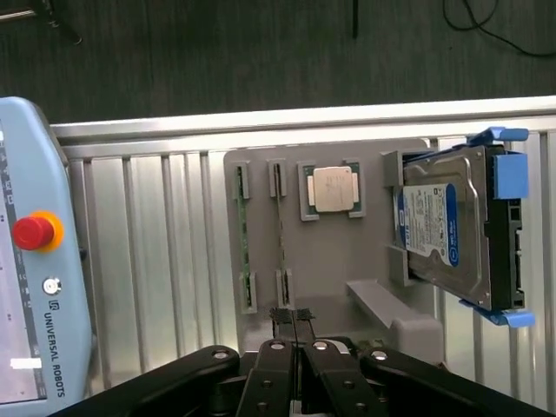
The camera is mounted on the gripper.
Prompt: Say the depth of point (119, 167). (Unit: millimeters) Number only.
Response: 347

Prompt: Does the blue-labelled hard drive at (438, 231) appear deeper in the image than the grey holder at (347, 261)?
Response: No.

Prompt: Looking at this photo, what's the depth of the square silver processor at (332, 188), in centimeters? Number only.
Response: 33.3

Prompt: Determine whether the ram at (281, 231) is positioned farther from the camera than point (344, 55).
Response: No.

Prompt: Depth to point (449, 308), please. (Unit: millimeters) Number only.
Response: 364

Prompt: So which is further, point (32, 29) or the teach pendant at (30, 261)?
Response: point (32, 29)

